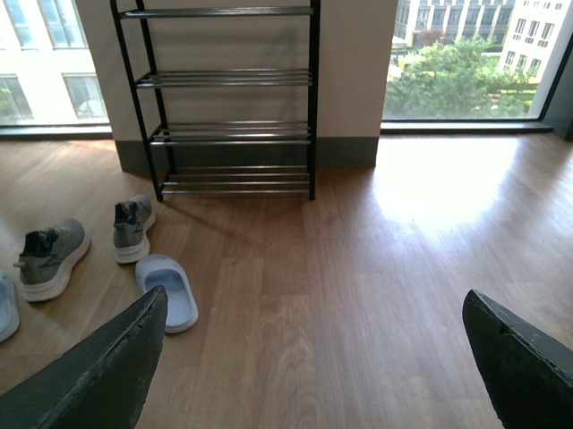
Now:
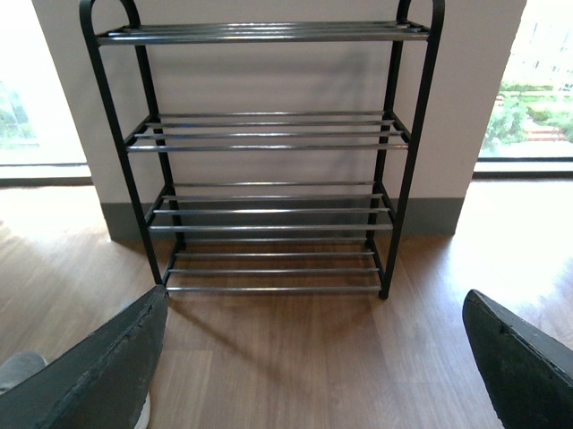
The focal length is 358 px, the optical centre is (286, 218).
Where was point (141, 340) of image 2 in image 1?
on the gripper
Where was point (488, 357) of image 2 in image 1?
on the gripper
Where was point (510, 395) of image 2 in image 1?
on the gripper
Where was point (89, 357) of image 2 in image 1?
on the gripper
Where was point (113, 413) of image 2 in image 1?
on the gripper
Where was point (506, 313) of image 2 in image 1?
on the gripper
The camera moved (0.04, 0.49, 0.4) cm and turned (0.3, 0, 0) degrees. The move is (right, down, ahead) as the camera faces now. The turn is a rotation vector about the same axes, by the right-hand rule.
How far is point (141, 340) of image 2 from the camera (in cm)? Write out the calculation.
Same point in image 1: it moves with the camera, so can't triangulate
Depth by eye ≈ 8.2 cm
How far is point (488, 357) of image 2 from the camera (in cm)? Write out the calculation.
Same point in image 1: it moves with the camera, so can't triangulate
Depth by eye ≈ 8.7 cm
